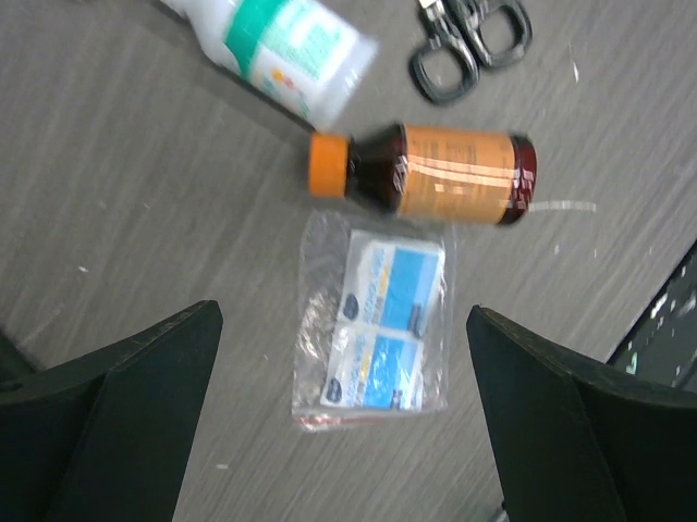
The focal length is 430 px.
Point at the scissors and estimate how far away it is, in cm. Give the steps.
Pixel: (449, 19)
Edge pixels: (414, 52), (524, 52)
Size in pixels = 524 - 414 = 110 px
Physical size ≈ 5.6 cm
Depth = focal length × physical size / size in pixels = 430 × 5.6 / 110 = 21.9 cm
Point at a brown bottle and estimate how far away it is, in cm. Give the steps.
Pixel: (431, 173)
Edge pixels: (309, 161), (534, 183)
Size in pixels = √((534 - 309)² + (183 - 161)²) = 226 px
Physical size ≈ 9.9 cm
Depth = focal length × physical size / size in pixels = 430 × 9.9 / 226 = 18.8 cm
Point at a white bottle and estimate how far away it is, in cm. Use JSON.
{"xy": [291, 48], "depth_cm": 16.6}
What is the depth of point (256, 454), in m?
0.253
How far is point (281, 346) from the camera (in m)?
0.240
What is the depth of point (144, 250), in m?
0.224
